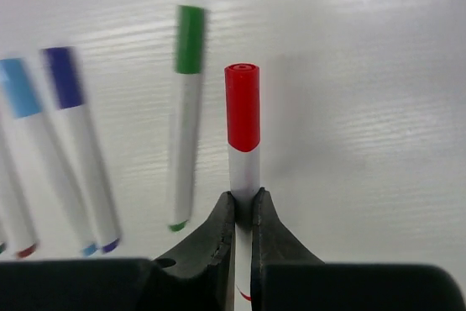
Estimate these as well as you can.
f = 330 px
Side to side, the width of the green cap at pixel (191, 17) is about 1.3 centimetres.
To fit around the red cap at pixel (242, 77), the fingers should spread 1.1 centimetres.
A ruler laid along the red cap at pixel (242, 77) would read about 3.2 centimetres.
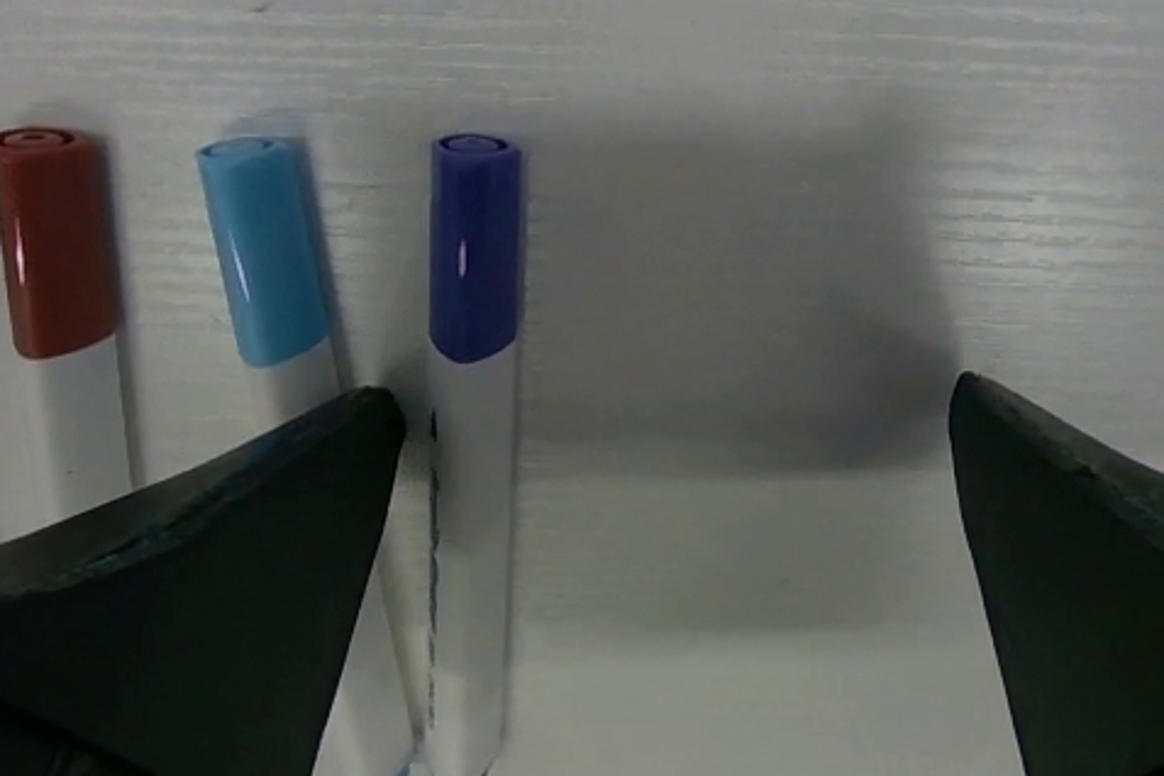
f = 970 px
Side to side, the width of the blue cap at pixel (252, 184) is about 1.2 centimetres.
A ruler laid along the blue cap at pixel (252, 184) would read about 3.1 centimetres.
